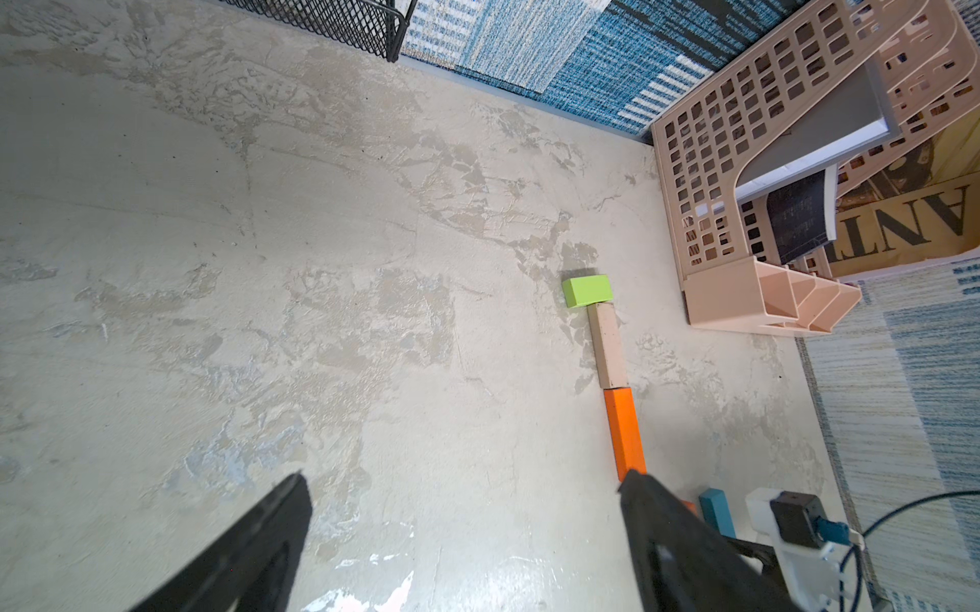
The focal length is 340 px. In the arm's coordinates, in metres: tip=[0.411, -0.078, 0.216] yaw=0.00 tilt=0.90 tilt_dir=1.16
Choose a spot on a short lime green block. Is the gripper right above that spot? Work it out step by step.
Short lime green block: pixel (587, 289)
Spot straight below the gripper: (362, 450)
Gap right in the image: about 0.223 m
Gap up in the image: about 0.151 m
Image right, in the arm's axes = (cos(yaw), sin(yaw)) = (cos(0.00), sin(0.00)) = (1.000, 0.000)
Image up, in the arm's axes = (-sin(yaw), cos(yaw)) = (0.000, 1.000)
Move = gap right * image right + gap up * image up = 0.223 * (1.000, 0.000) + 0.151 * (0.000, 1.000) = (0.223, 0.151) m
Target = tip + move = (0.411, -0.078) + (0.223, 0.151) = (0.634, 0.073) m
Distance to move = sqrt(0.223^2 + 0.151^2) = 0.269 m
Lined up (within 0.02 m)? 0.269 >= 0.02, so no
